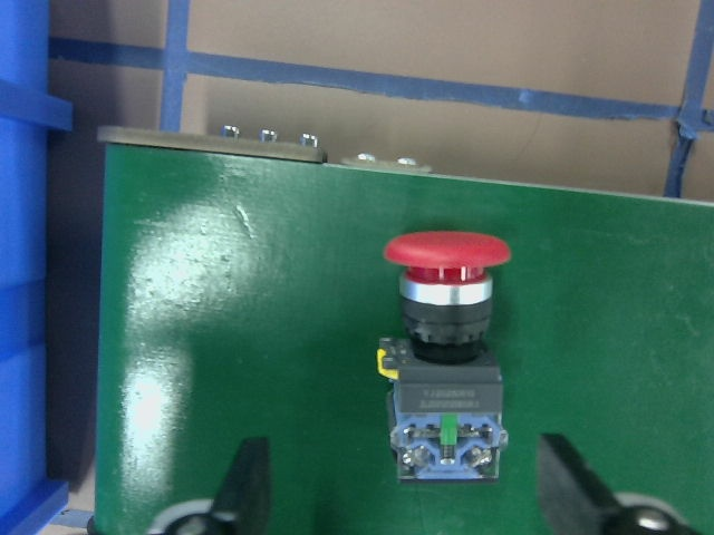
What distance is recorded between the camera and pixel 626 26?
239 millimetres

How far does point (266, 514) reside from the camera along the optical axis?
0.16 m

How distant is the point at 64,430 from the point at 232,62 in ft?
0.67

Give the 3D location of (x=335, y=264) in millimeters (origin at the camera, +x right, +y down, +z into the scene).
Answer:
(-9, -2, 182)

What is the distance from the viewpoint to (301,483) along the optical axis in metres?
0.19

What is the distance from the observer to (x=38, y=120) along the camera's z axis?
0.718 ft

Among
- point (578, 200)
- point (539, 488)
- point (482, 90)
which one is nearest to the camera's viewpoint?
point (539, 488)

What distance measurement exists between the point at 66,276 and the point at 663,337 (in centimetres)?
26.6

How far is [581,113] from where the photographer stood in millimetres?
245

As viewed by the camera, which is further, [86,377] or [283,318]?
[86,377]

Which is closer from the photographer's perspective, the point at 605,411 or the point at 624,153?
the point at 605,411

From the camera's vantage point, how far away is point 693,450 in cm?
19.0

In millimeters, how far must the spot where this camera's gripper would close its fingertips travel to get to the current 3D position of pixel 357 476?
36

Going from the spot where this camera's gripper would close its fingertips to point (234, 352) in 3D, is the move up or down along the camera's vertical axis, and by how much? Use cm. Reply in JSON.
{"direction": "up", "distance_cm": 2.8}

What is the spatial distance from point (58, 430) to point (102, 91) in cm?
17.3

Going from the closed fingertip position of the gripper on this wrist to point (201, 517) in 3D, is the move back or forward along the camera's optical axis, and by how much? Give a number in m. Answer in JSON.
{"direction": "back", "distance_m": 0.048}

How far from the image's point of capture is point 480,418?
6.66 inches

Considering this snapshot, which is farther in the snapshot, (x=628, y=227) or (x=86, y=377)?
(x=86, y=377)

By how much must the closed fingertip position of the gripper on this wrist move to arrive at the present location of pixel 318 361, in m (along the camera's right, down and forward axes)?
(-0.027, -0.024, 0.025)

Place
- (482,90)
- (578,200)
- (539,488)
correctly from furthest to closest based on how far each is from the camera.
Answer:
(482,90) → (578,200) → (539,488)

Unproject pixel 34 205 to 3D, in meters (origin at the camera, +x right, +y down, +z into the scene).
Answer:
(-0.150, -0.029, 0.238)

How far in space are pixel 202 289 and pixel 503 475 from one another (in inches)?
5.03

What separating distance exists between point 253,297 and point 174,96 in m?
0.12

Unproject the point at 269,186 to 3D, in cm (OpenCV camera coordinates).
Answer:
(-3.1, -2.9, 17.8)

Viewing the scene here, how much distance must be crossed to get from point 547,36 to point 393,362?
0.17 meters

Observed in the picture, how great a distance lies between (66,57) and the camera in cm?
24.5

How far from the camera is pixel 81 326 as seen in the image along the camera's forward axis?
0.26 m
